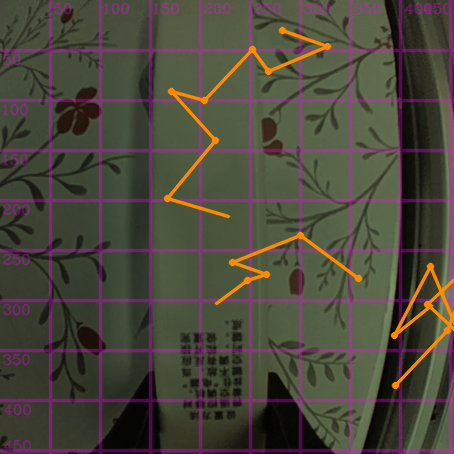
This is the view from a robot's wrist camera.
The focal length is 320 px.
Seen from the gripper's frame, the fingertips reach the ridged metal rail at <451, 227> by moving 9.8 centimetres right, 3.9 centimetres up and 3.5 centimetres forward.
